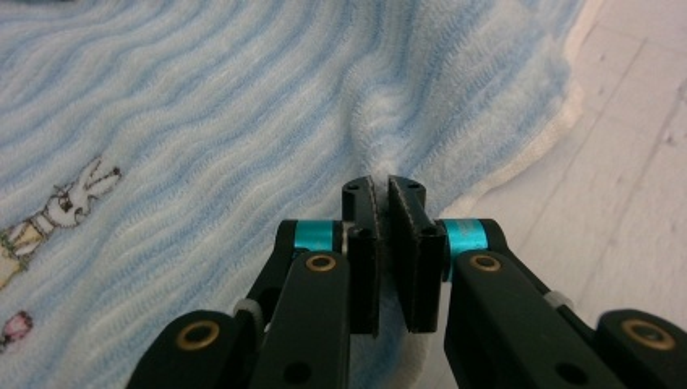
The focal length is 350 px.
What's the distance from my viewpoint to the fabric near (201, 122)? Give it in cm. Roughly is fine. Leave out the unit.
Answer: 12
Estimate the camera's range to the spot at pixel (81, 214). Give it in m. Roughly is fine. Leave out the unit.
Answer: 0.10
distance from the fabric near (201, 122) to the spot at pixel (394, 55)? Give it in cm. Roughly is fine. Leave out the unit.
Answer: 7
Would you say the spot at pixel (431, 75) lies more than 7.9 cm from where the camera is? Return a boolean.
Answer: True
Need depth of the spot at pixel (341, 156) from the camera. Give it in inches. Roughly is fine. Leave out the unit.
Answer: 4
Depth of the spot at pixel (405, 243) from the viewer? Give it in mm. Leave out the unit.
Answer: 79
